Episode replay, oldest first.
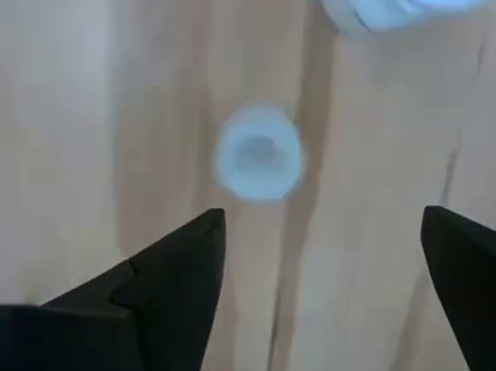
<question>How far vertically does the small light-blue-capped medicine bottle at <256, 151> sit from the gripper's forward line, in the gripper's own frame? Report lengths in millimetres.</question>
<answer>up 6 millimeters</answer>
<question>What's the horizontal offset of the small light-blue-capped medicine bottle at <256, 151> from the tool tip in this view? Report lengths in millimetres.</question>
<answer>left 21 millimeters</answer>
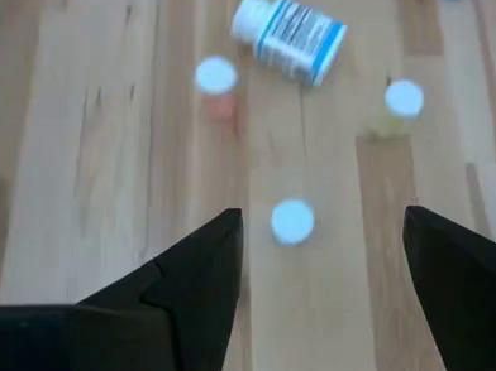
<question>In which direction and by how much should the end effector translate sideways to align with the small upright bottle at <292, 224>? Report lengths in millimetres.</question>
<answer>left 6 millimeters</answer>
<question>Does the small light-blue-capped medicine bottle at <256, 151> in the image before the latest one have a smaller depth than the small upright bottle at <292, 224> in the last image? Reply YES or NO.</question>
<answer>YES</answer>
